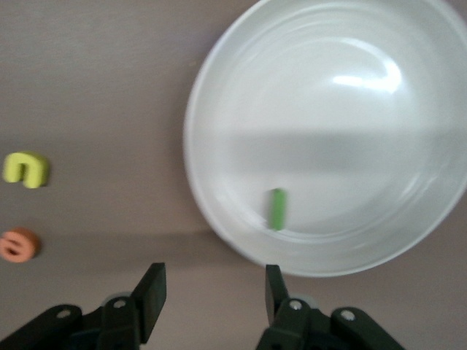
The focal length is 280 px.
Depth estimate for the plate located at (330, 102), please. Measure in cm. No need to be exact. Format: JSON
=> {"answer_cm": 20}
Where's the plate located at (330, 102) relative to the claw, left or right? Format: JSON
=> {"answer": "right"}
